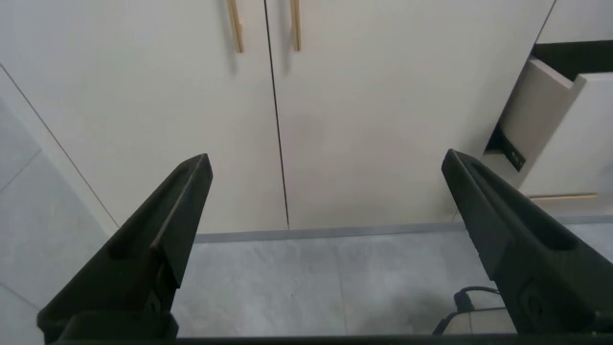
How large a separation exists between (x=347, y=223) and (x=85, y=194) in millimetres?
562

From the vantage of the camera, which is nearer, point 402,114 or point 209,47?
point 209,47

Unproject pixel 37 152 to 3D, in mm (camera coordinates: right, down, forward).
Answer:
(-454, -37, 519)

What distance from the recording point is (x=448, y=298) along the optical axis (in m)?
0.732

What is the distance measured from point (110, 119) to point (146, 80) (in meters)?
0.110

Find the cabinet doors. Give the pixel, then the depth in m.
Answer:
[283,114], 0.533 m

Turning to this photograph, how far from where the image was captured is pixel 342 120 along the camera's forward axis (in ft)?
1.798

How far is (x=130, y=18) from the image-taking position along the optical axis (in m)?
0.422

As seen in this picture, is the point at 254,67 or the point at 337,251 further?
the point at 337,251

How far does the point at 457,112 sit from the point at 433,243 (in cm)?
42.2

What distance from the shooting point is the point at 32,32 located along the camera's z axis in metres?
0.431

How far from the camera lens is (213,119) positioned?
1.756 feet

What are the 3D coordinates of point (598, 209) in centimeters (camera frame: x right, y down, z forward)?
(64.6, 7.6, 67.7)

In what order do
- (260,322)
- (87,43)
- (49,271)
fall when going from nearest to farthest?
(87,43) → (49,271) → (260,322)

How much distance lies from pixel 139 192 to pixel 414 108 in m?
0.568

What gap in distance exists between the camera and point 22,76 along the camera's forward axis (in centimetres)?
47.0

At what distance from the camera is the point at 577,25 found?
0.453 m

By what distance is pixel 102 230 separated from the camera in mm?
666
